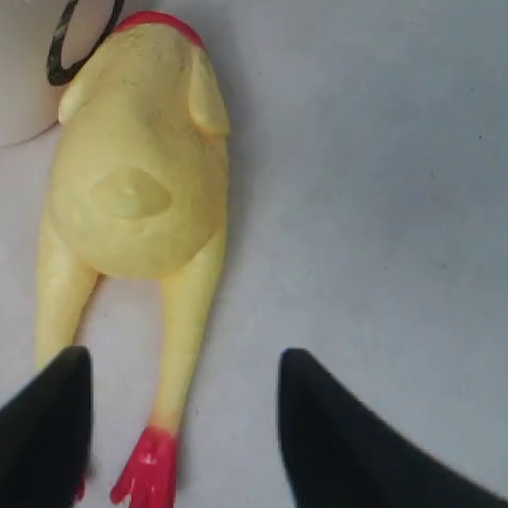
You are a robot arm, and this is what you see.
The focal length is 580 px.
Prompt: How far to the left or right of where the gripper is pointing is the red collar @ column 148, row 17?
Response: Left: 1.7 cm.

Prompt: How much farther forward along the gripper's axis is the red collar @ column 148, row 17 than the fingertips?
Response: Roughly 19.0 cm.

